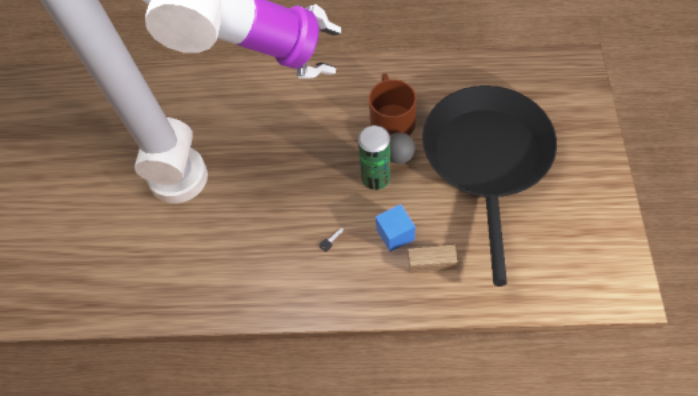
the ball near (401, 148) depth: 1.24 m
the mug near (393, 104) depth: 1.34 m
the pan near (490, 150) depth: 1.28 m
the block near (432, 259) depth: 1.15 m
the spot at pixel (469, 136) depth: 1.30 m
